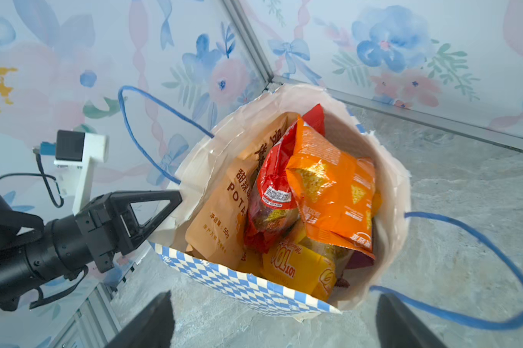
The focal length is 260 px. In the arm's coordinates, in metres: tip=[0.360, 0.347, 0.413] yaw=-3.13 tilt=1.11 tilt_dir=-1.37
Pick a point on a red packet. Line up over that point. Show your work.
Red packet: at (271, 188)
Spot straight below the gripper: (371, 344)
Gap right in the picture ~ -0.076 m
Gap up in the picture ~ 0.149 m
Picture right, in the arm's axes = (cos(yaw), sin(yaw)) = (cos(-3.13), sin(-3.13)) = (-1.000, -0.012)
Picture up, in the arm's axes = (-sin(yaw), cos(yaw)) = (0.012, -1.000)
Move = gap right * picture right + gap up * picture up = -0.076 * (-1.000, -0.012) + 0.149 * (0.012, -1.000) = (0.078, -0.148) m
New position = tip + move = (0.360, 0.347) + (0.078, -0.148) = (0.438, 0.199) m
Length of the move = sqrt(0.078**2 + (-0.148)**2) = 0.167 m
Lined up before the move (within 0.02 m)? 0.167 >= 0.02, so no
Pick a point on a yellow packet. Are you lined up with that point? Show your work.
Yellow packet: at (301, 268)
Spot straight below the gripper: (371, 344)
Gap right in the picture ~ -0.056 m
Gap up in the picture ~ 0.069 m
Picture right, in the arm's axes = (cos(yaw), sin(yaw)) = (cos(-3.13), sin(-3.13)) = (-1.000, -0.012)
Picture up, in the arm's axes = (-sin(yaw), cos(yaw)) = (0.012, -1.000)
Move = gap right * picture right + gap up * picture up = -0.056 * (-1.000, -0.012) + 0.069 * (0.012, -1.000) = (0.057, -0.068) m
New position = tip + move = (0.360, 0.347) + (0.057, -0.068) = (0.417, 0.279) m
Length of the move = sqrt(0.057**2 + (-0.068)**2) = 0.089 m
Lined up (within 0.02 m)? 0.089 >= 0.02, so no
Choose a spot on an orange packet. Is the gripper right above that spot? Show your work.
Orange packet: at (334, 188)
Spot straight below the gripper: (371, 344)
Gap right in the picture ~ 0.003 m
Gap up in the picture ~ 0.128 m
Picture right, in the arm's axes = (cos(yaw), sin(yaw)) = (cos(-3.13), sin(-3.13)) = (-1.000, -0.012)
Picture up, in the arm's axes = (-sin(yaw), cos(yaw)) = (0.012, -1.000)
Move = gap right * picture right + gap up * picture up = 0.003 * (-1.000, -0.012) + 0.128 * (0.012, -1.000) = (-0.001, -0.128) m
New position = tip + move = (0.360, 0.347) + (-0.001, -0.128) = (0.359, 0.219) m
Length of the move = sqrt((-0.001)**2 + (-0.128)**2) = 0.128 m
Lined up (within 0.02 m)? 0.128 >= 0.02, so no
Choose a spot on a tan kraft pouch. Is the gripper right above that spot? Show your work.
Tan kraft pouch: at (221, 208)
Spot straight below the gripper: (371, 344)
Gap right in the picture ~ -0.134 m
Gap up in the picture ~ 0.123 m
Picture right, in the arm's axes = (cos(yaw), sin(yaw)) = (cos(-3.13), sin(-3.13)) = (-1.000, -0.012)
Picture up, in the arm's axes = (-sin(yaw), cos(yaw)) = (0.012, -1.000)
Move = gap right * picture right + gap up * picture up = -0.134 * (-1.000, -0.012) + 0.123 * (0.012, -1.000) = (0.135, -0.121) m
New position = tip + move = (0.360, 0.347) + (0.135, -0.121) = (0.495, 0.226) m
Length of the move = sqrt(0.135**2 + (-0.121)**2) = 0.181 m
Lined up (within 0.02 m)? 0.181 >= 0.02, so no
